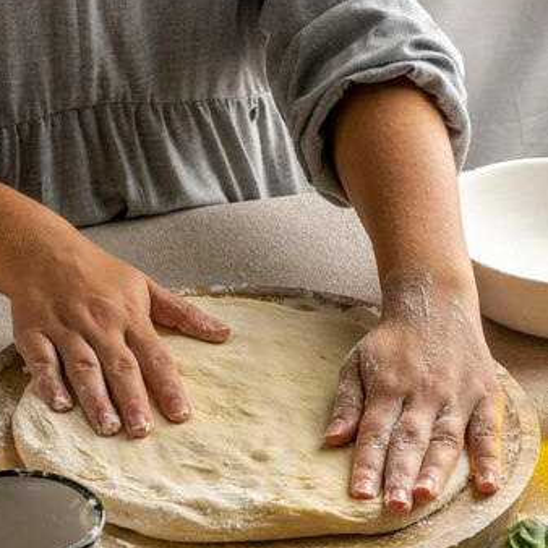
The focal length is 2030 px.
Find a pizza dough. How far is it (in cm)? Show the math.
Pixel: (231, 440)
Endpoints: (23, 459), (464, 459)
Span in pixels = 464 - 23 = 441 px
True span ≈ 23.8 cm
Depth = focal length * true span / span in pixels = 2030 * 23.8 / 441 = 109.6 cm
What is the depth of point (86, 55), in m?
1.35
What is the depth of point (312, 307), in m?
1.27
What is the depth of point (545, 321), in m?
1.25
